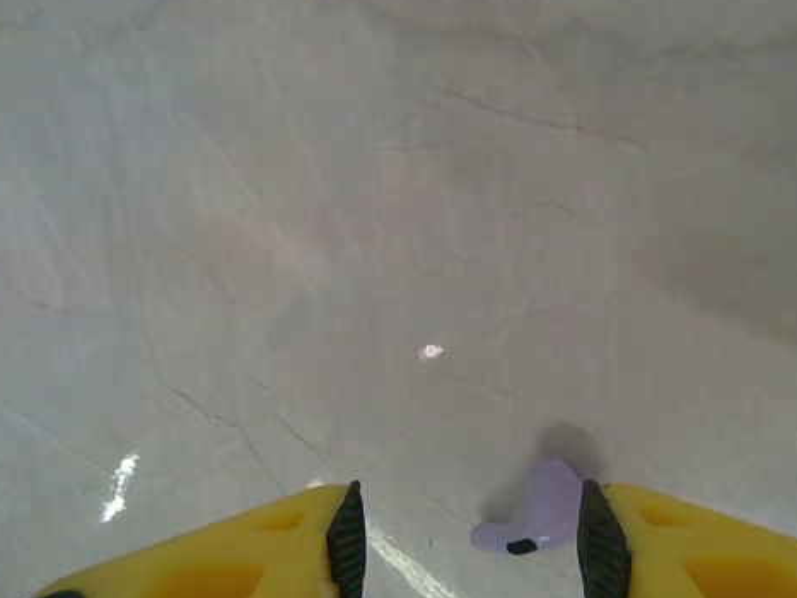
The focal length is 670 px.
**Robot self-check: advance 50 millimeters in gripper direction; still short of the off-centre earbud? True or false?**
false

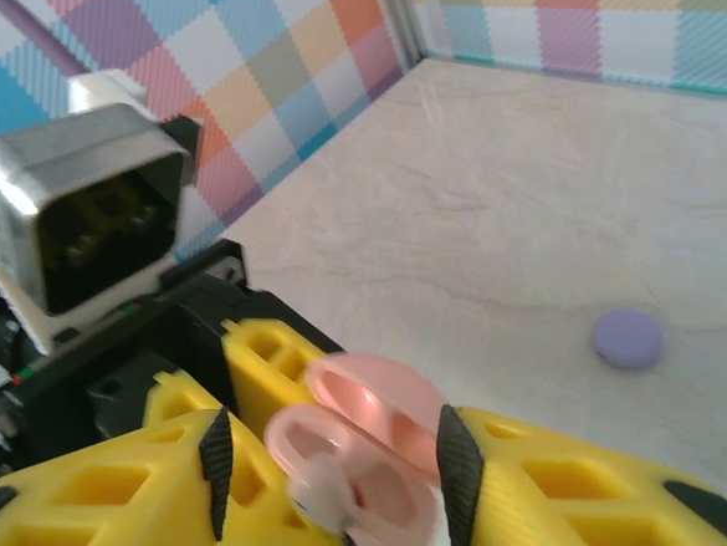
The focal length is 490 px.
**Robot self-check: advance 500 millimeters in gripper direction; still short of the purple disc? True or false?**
false

